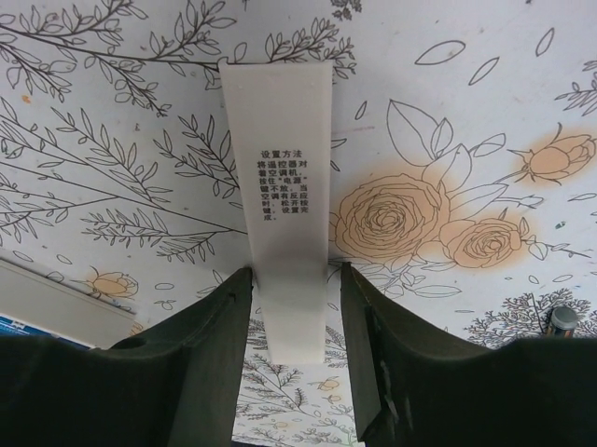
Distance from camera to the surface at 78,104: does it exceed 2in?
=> Yes.
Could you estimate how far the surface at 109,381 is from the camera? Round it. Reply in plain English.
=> Seen from the camera, the surface at 109,381 lies at a depth of 2in.
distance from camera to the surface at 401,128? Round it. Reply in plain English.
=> The surface at 401,128 lies at roughly 4in from the camera.
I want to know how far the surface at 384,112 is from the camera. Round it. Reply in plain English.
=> Measured from the camera, the surface at 384,112 is 4in away.
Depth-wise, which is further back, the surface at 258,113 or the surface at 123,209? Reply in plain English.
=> Of the two, the surface at 258,113 and the surface at 123,209, the farther is the surface at 123,209.
